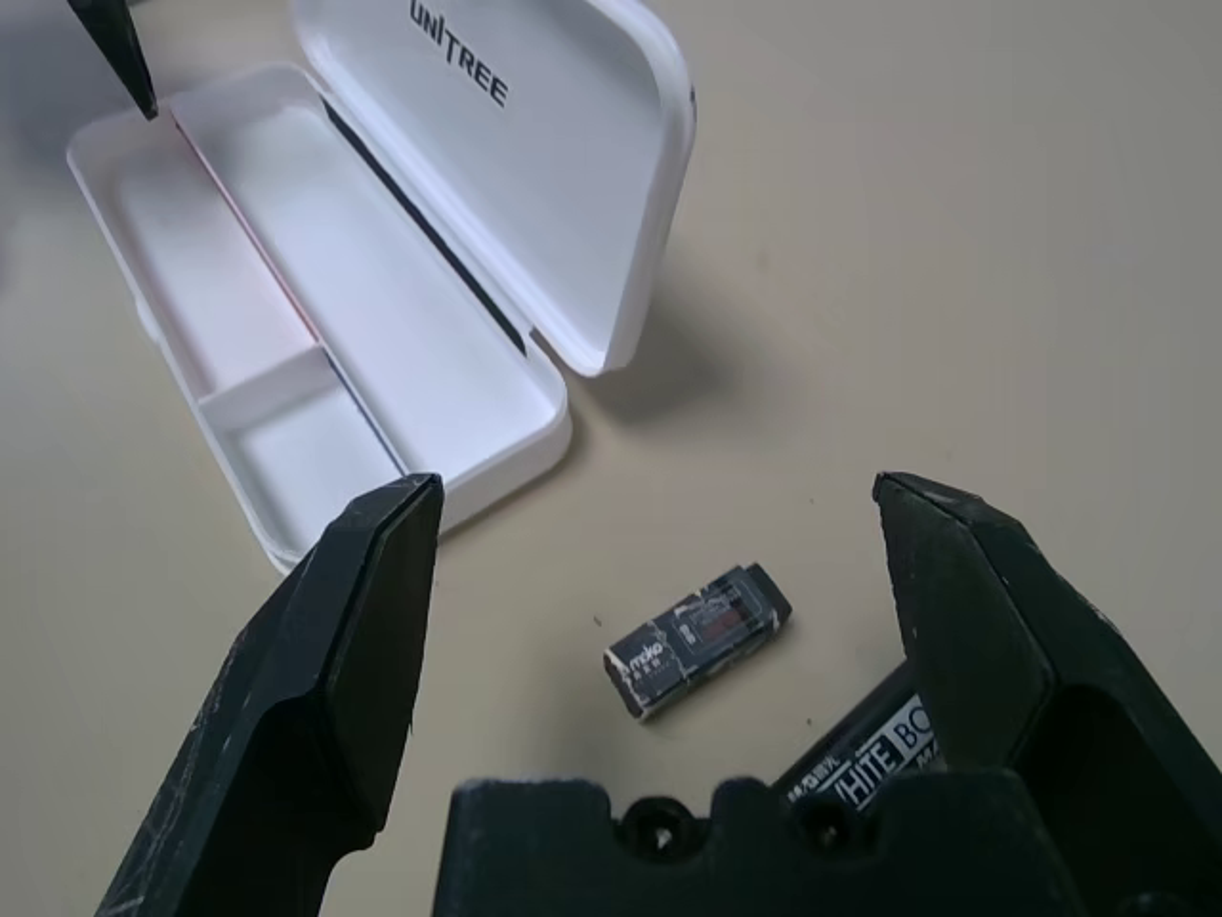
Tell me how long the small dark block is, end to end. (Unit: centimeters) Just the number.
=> 4.3
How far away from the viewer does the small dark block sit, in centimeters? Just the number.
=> 16.6
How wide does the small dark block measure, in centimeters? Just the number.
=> 1.6
